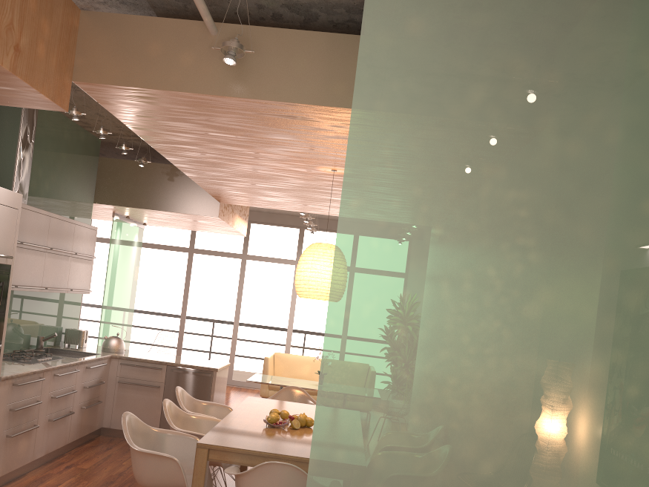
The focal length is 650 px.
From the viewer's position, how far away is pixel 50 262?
613cm

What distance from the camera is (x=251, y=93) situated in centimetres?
363

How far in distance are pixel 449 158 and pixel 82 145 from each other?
603cm

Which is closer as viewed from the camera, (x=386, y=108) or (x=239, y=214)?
(x=386, y=108)

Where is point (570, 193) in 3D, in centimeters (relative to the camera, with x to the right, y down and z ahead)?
(90, -18, 247)

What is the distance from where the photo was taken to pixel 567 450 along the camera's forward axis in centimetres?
237

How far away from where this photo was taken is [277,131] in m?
4.24

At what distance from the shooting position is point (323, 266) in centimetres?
498

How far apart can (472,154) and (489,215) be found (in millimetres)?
237

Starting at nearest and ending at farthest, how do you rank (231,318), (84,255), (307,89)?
1. (307,89)
2. (84,255)
3. (231,318)

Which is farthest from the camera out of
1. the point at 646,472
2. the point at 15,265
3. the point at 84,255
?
the point at 84,255

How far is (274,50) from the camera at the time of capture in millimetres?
3650

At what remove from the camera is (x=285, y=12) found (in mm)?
3943

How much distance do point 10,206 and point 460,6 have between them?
3597 millimetres

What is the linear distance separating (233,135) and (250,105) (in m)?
0.76

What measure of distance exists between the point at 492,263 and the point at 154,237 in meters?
10.6

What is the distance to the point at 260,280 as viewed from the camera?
40.1ft

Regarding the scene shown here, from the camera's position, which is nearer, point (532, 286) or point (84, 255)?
point (532, 286)

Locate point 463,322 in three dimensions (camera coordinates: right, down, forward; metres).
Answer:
(0.52, 0.29, 2.43)

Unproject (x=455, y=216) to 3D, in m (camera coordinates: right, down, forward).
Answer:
(0.48, -0.10, 2.47)

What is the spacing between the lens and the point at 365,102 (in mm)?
2525

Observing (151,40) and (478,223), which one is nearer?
(478,223)

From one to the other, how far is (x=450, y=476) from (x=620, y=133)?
1404 millimetres
